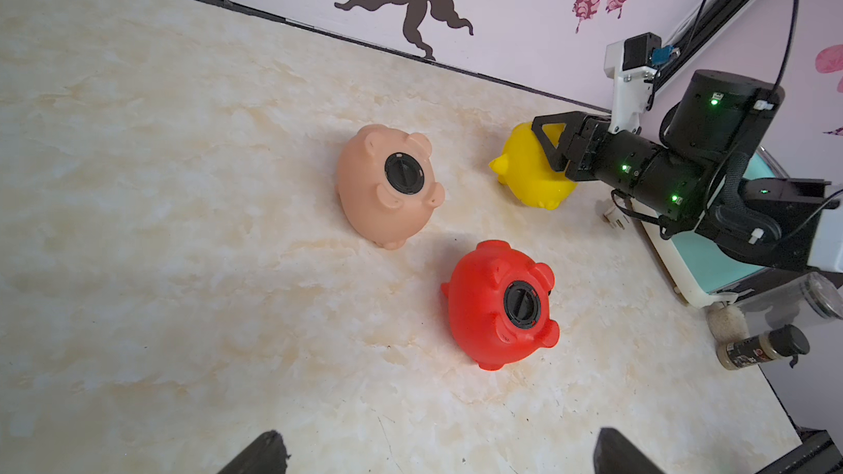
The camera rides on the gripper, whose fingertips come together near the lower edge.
Prompt: Report the distance the peach-pink piggy bank at (392, 193) lies ahead of the fingertips along the gripper's heading. [inches] Digits only.
Response: 10.0

Prompt: left or right to line up w/ the yellow piggy bank at (541, 187)?
Response: right

Prompt: From the camera, how far is the yellow piggy bank at (541, 187)? [inches] Digits only.
Response: 18.1

Prompt: How much reach is still needed along the approach axis to get level with the red piggy bank at (499, 288)? [inches] Digits only.
Response: 8.2

